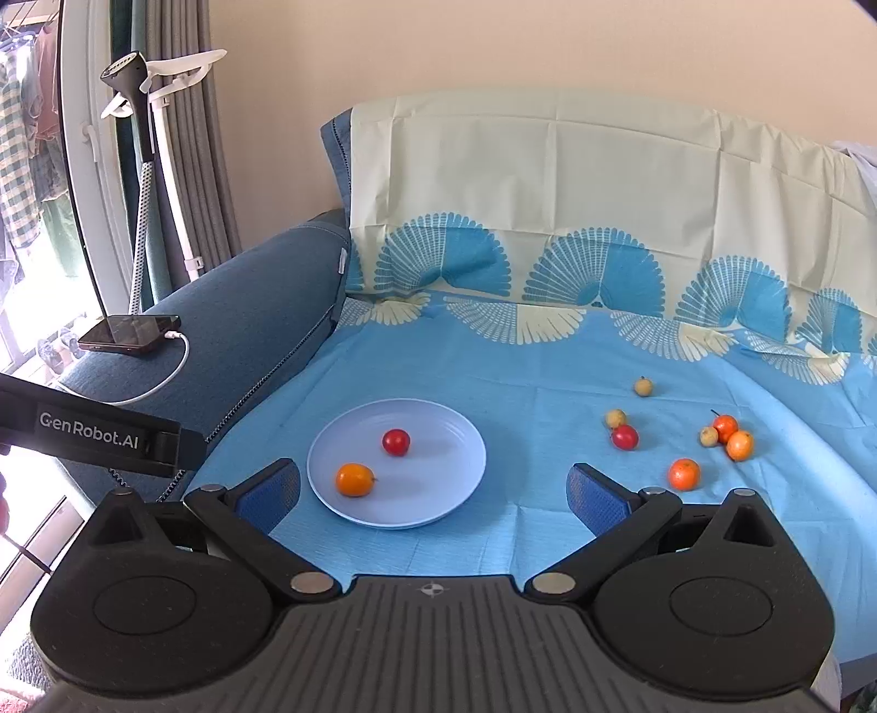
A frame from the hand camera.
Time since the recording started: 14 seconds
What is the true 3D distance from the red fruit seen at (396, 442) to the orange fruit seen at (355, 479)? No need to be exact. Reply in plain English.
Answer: Taking depth into account, the red fruit seen at (396, 442) and the orange fruit seen at (355, 479) are 74 mm apart.
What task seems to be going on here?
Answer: Putting small fruits on a plate
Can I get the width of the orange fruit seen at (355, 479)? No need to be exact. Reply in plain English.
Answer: The real width of the orange fruit seen at (355, 479) is roughly 42 mm.
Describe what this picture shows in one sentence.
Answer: A black two-fingered gripper faces a surface draped in a blue and cream patterned cover, with two small fruits on a pale blue plate and several more scattered to the right.
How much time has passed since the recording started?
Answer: 14 seconds
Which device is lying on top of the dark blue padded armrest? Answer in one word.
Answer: Phone
